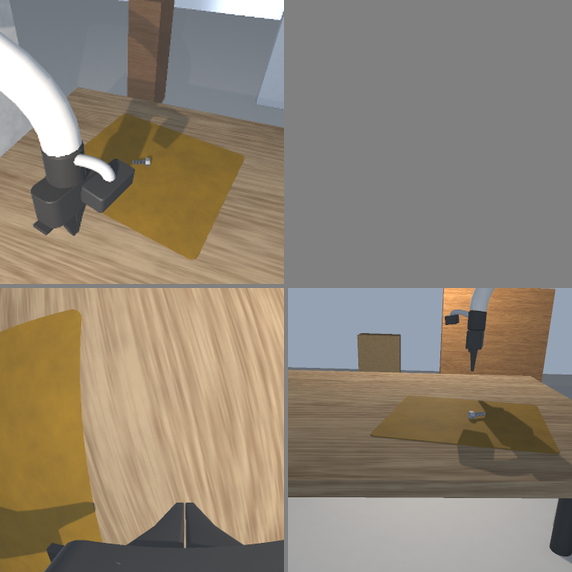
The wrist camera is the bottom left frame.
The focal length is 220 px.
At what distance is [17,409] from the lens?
0.210 meters

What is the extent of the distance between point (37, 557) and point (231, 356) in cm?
32.9

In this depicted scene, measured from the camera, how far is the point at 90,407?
197 millimetres

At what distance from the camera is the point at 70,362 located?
0.635 ft

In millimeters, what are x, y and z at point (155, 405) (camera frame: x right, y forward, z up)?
(12, 187, 21)

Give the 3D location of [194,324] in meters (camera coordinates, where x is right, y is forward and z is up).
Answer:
(0.043, 0.173, 0.094)

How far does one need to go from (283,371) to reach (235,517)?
15.1 centimetres

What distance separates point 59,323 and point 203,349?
14.5 cm

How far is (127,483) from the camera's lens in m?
0.200

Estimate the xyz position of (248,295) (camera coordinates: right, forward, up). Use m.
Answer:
(0.095, 0.160, 0.130)

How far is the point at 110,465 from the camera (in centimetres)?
20.0

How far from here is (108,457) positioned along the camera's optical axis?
200mm

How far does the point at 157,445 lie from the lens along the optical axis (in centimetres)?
19.1

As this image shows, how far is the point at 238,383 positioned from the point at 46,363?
18.6 centimetres

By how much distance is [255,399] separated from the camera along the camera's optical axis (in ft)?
0.561

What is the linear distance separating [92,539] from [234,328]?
25.6 centimetres

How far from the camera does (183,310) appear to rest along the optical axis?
0.173 metres
